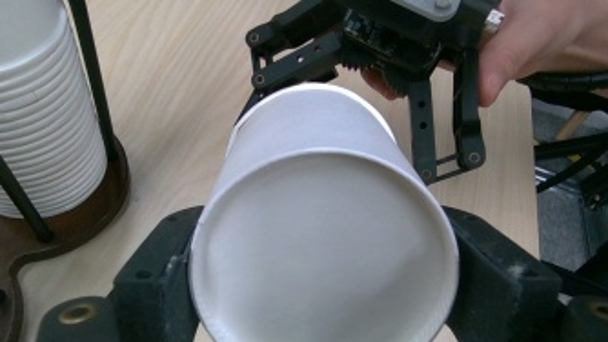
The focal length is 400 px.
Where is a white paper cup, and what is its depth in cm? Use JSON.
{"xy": [324, 261], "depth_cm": 8.0}
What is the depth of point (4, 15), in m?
0.139
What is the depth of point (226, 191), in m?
0.074
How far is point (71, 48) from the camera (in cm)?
17.4
